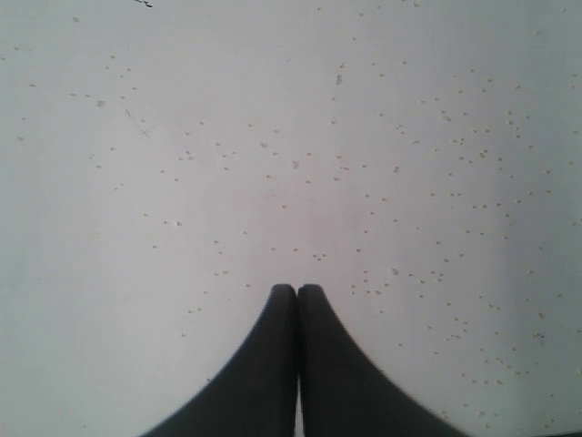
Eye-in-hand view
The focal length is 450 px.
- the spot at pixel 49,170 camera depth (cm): 28
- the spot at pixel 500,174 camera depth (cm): 28
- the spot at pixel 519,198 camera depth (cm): 28
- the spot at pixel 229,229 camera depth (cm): 28
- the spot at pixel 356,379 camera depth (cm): 7
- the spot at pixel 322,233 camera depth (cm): 28
